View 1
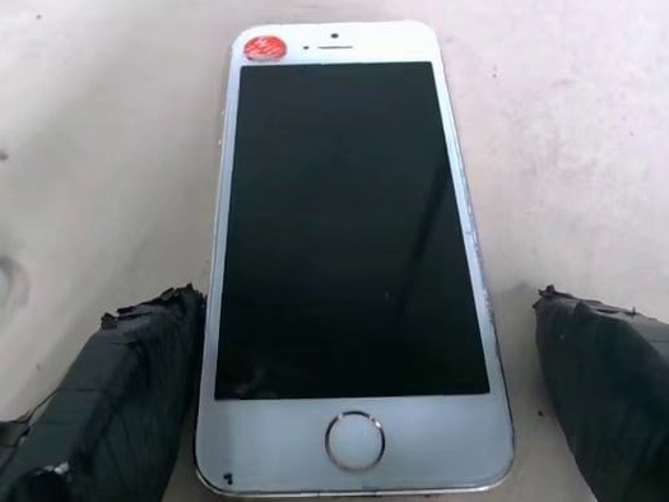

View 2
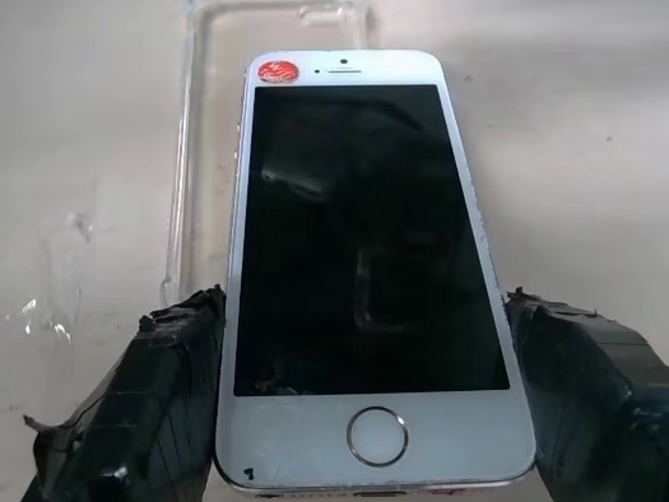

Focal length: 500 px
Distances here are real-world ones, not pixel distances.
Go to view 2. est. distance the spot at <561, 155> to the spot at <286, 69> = 8.0 cm
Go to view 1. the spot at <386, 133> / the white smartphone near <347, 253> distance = 3.6 cm
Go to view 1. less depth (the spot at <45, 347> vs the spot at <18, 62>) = the spot at <45, 347>
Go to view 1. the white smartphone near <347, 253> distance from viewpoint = 10.1 cm
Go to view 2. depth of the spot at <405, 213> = 11.1 cm
